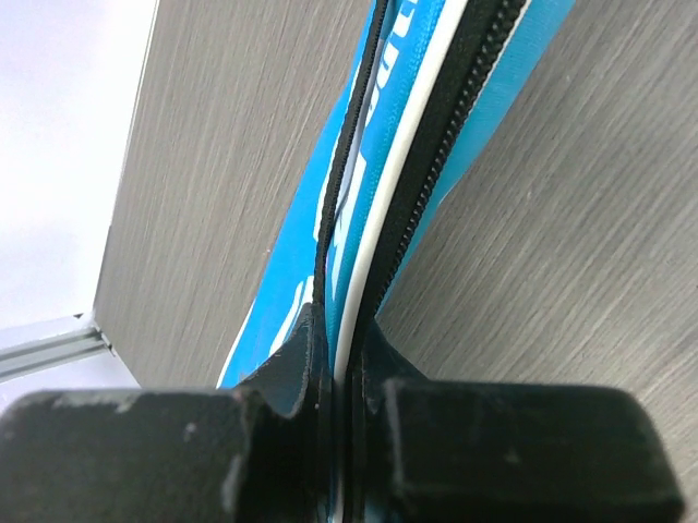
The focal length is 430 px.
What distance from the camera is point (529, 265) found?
0.23 m

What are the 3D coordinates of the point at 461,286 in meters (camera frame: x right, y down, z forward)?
(0.067, 0.013, 0.257)

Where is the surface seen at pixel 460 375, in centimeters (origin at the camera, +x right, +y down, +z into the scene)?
(6.9, 6.9, 26.6)

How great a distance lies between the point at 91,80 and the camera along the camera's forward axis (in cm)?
41.4

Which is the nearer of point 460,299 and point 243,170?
point 460,299

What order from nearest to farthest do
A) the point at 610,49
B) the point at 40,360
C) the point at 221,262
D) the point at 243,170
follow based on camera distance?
1. the point at 610,49
2. the point at 243,170
3. the point at 221,262
4. the point at 40,360

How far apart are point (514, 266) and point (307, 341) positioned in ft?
0.54

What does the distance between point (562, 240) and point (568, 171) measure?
35 mm

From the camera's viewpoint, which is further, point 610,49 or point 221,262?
point 221,262

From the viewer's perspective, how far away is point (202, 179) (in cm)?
38.8

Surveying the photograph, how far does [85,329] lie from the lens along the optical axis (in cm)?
60.0

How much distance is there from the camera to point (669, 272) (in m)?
0.20

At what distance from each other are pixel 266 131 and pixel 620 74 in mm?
235

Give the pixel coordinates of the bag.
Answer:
[279,301]

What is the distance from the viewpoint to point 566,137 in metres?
0.21

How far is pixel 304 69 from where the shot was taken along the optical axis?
0.30 meters

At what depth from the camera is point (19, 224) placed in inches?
17.77
